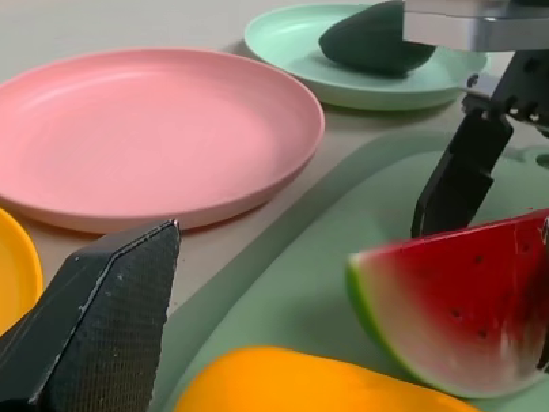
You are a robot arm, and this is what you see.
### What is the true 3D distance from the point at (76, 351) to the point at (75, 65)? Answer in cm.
34.2cm.

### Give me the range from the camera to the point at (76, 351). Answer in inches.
2.5in.

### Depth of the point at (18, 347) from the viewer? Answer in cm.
6.4cm.

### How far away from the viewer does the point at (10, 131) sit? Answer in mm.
320mm.

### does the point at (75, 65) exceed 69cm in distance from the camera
No.

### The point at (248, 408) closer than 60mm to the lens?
No.

